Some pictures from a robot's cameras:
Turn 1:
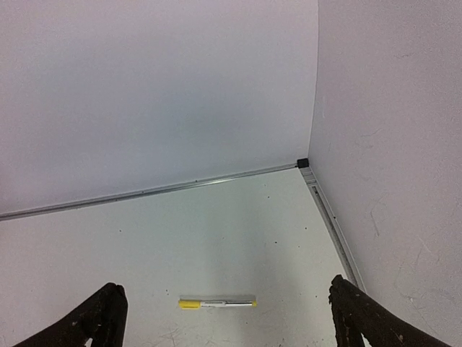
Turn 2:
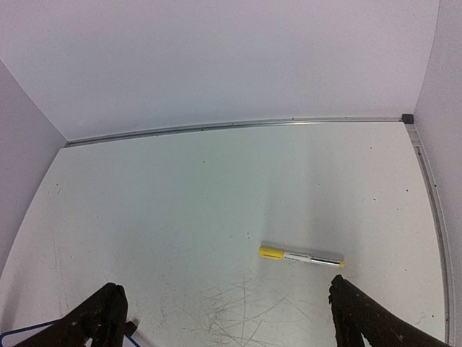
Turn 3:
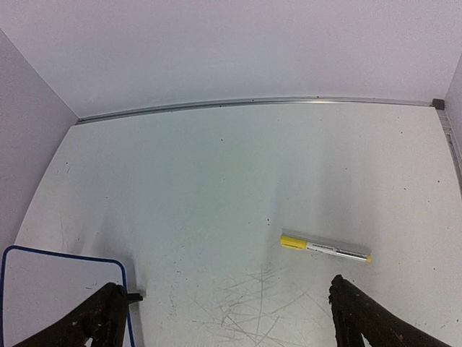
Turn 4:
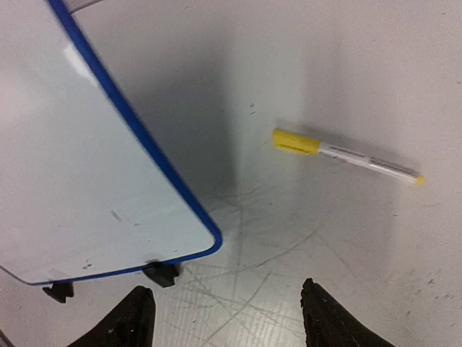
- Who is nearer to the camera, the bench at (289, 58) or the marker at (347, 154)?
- Looks like the marker.
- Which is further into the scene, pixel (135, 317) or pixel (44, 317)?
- Pixel (44, 317), it's more distant.
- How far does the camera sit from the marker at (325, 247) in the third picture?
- 33.7 cm or so.
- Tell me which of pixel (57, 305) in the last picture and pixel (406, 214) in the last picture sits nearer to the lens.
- Pixel (406, 214) in the last picture is in front.
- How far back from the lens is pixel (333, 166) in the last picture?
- About 19.9 cm from the camera.
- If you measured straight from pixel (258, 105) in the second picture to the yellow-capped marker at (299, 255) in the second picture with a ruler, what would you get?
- Roughly 35.8 cm.
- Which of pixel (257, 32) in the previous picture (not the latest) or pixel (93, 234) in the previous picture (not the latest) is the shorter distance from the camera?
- Pixel (257, 32) in the previous picture (not the latest) is the nearer one.
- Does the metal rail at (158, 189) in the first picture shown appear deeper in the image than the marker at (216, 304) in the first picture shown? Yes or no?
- Yes
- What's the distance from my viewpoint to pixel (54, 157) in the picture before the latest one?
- Somewhere near 72.5 cm.
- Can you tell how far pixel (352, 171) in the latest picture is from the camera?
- It's about 19.3 cm away.
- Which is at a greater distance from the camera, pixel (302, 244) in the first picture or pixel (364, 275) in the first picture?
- Pixel (302, 244) in the first picture, by depth.
